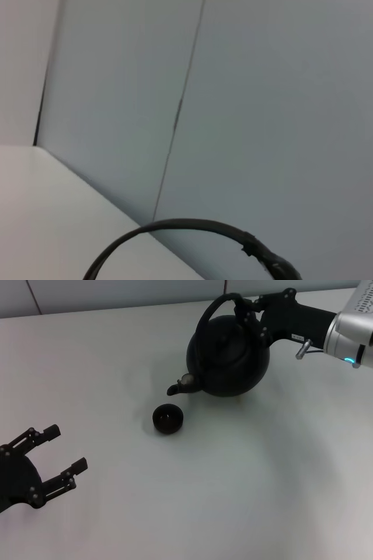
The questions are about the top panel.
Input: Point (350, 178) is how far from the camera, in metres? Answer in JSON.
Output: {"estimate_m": 0.383}
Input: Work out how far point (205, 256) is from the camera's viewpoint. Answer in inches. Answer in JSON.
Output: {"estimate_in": 20.6}
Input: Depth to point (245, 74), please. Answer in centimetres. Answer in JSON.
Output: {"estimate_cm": 48.1}
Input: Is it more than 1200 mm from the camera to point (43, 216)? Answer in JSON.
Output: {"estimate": false}
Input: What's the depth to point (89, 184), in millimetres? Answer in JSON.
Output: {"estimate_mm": 720}
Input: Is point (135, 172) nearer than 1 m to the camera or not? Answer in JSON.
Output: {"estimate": true}
